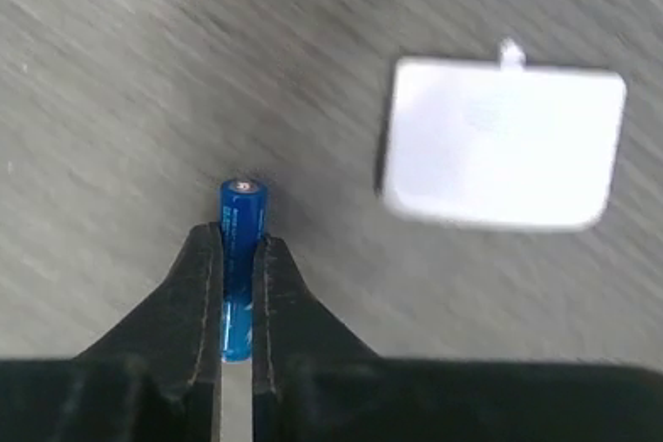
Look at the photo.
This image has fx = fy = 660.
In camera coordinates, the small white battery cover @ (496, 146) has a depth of 14.3 cm.
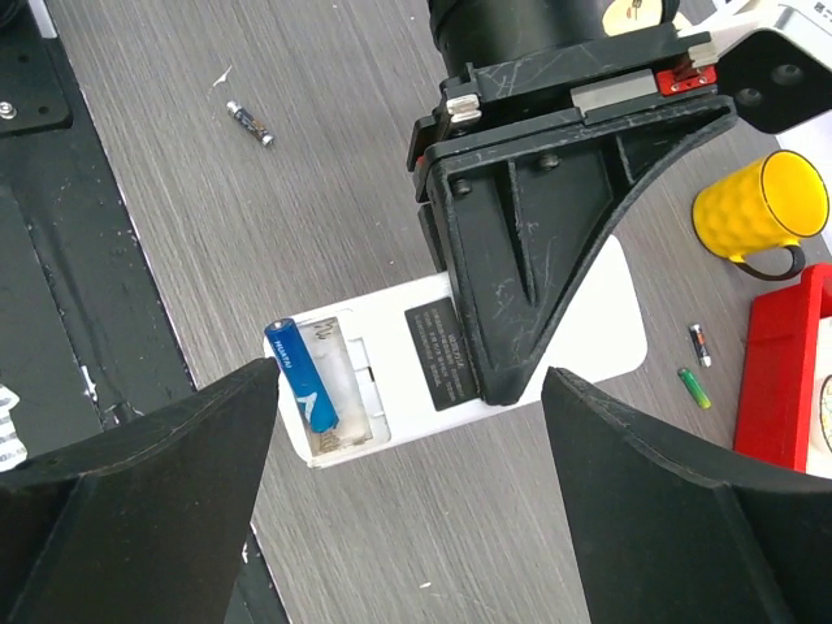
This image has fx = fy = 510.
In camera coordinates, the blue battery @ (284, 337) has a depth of 16.5 cm.
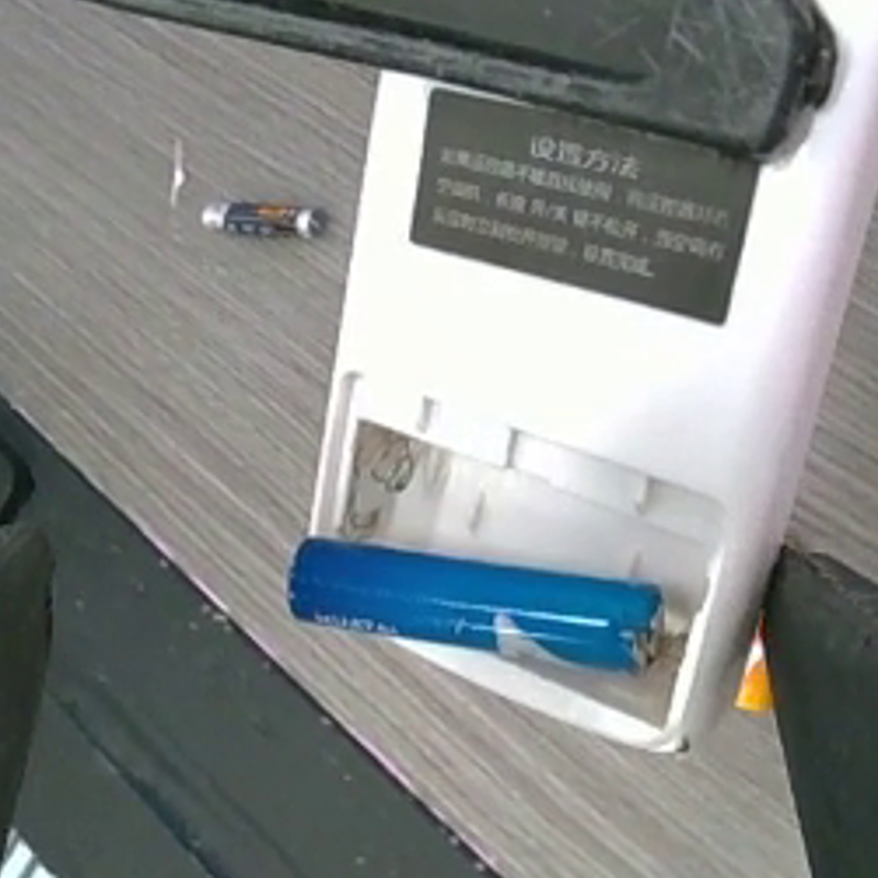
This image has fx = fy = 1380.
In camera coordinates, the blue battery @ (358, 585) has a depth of 15.5 cm.
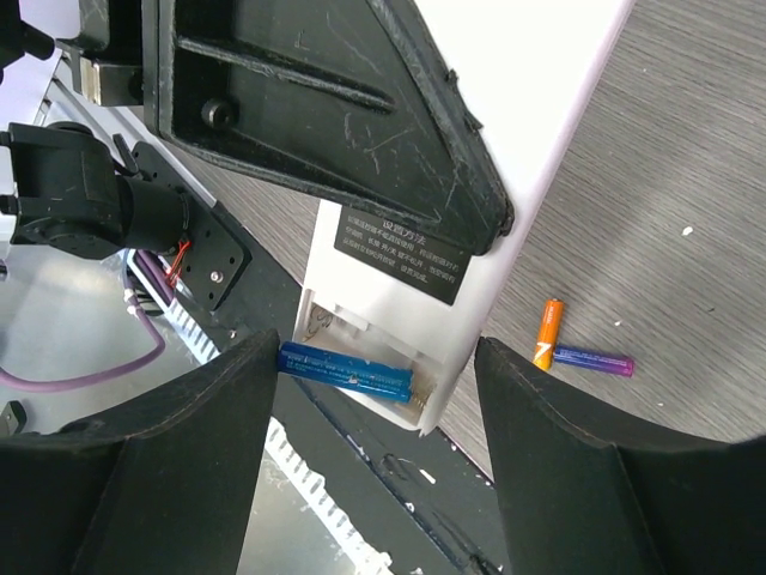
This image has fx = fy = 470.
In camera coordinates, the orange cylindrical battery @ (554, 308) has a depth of 27.8 cm.
